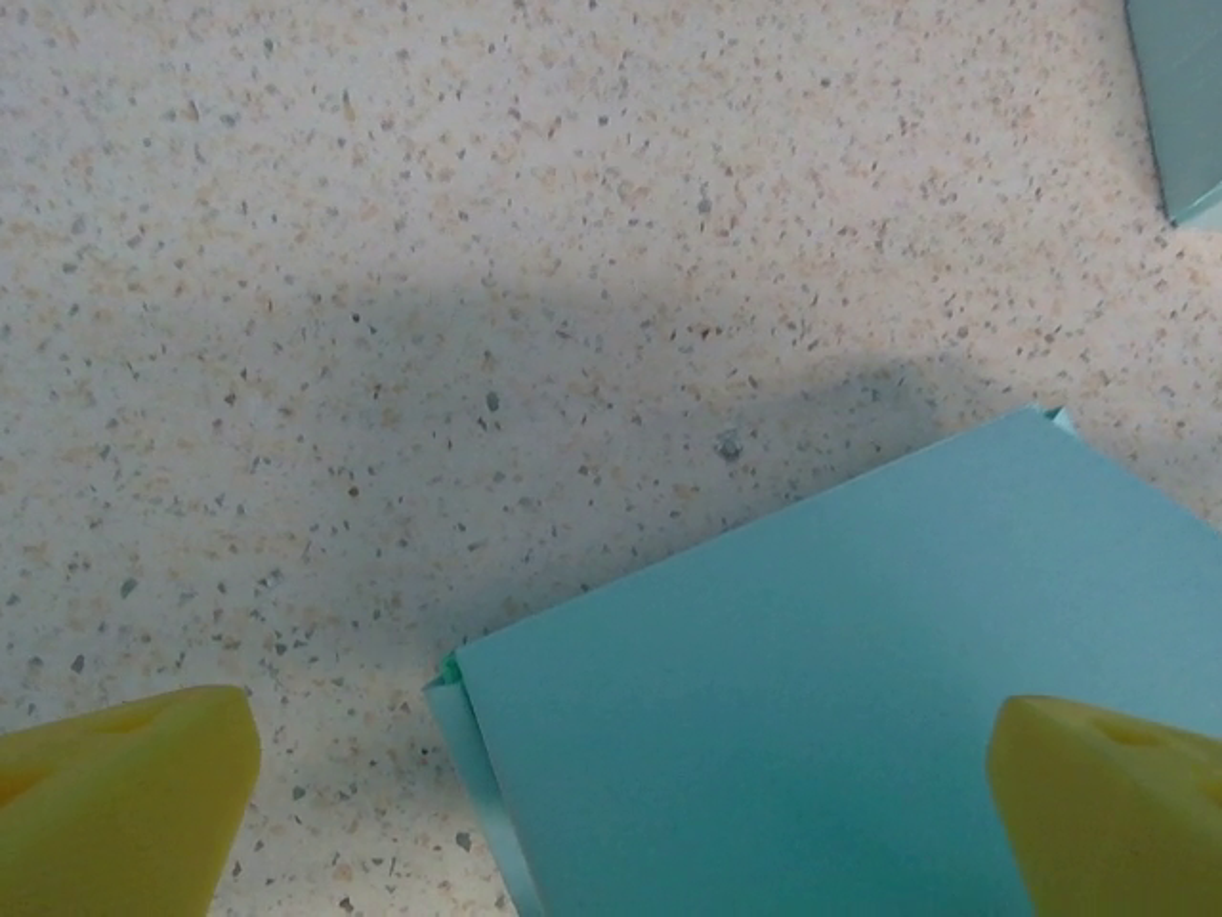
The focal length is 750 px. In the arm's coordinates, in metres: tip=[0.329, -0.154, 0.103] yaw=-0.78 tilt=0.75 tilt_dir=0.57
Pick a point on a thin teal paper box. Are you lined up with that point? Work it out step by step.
Thin teal paper box: pixel (739, 730)
Where the gripper would land, going straight down: (581, 708)
Error right in the picture ≈ 0.026 m
Error up in the picture ≈ -0.002 m
Picture right, in the arm's axes = (cos(yaw), sin(yaw)) = (cos(-0.78), sin(-0.78)) = (0.711, -0.703)
Picture up, in the arm's axes = (-sin(yaw), cos(yaw)) = (0.703, 0.711)
Move = error right * picture right + error up * picture up = 0.026 * (0.711, -0.703) + (-0.002) * (0.703, 0.711) = (0.017, -0.020) m
Goal = tip + move = (0.329, -0.154) + (0.017, -0.020) = (0.346, -0.174) m
Distance to move = sqrt(0.017^2 + (-0.020)^2) = 0.026 m
Lined up (within 0.02 m)? 0.026 >= 0.02, so no
